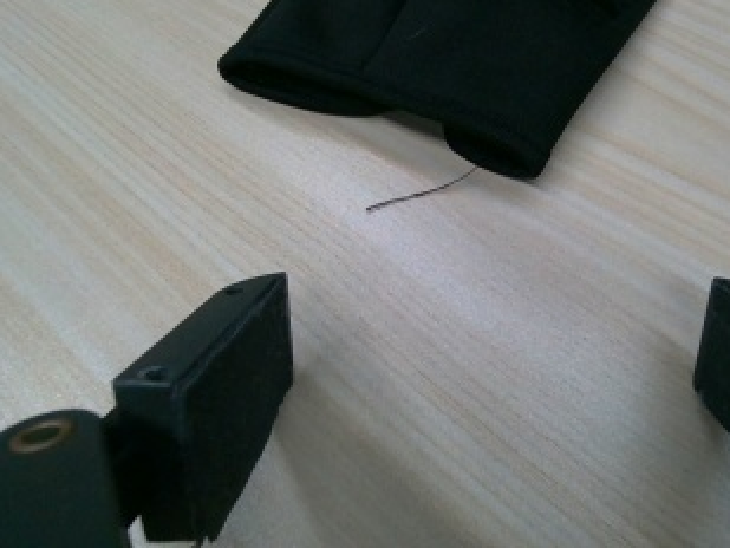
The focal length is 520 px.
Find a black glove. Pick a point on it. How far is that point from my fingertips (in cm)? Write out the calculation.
Where the fingertips would meet: at (484, 294), depth: about 11.2 cm
Black glove: at (464, 53), depth: about 13.0 cm
Forward = object depth - fingertip depth = 13.0 - 11.2 = 1.8 cm
Right of the fingertips: about -0.4 cm
Down from the fingertips: about -6.0 cm
Total distance = sqrt(forward^2 + right^2 + down^2) = sqrt(1.8^2 + (-0.4)^2 + (-6.0)^2) = 6.3 cm
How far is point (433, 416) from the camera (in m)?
0.10
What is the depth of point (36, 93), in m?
0.14
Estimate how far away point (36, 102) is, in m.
0.14
